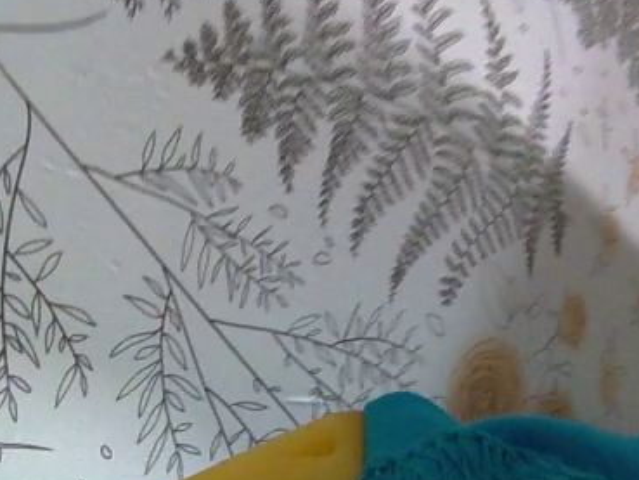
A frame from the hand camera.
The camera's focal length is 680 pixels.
(1) Is the spot at 73,222 nearer to the point the photo was taken from than the spot at 284,297?
Options: Yes | No
Solution: Yes
(2) Report the depth value at the spot at 213,151.
Options: 68 mm | 140 mm | 291 mm
Solution: 140 mm
(3) camera to the spot at 619,51 distance pls
Options: 135 mm | 263 mm | 510 mm
Solution: 263 mm
(4) What depth does the camera see the spot at 220,340 at?
Options: 143 mm | 218 mm
Solution: 143 mm
(5) how far away is the spot at 568,9 from the camera in this shot
Options: 441 mm | 236 mm
Solution: 236 mm
(6) Checking: how far is the spot at 179,181 from my camera right now?
Options: 592 mm | 283 mm | 135 mm
Solution: 135 mm
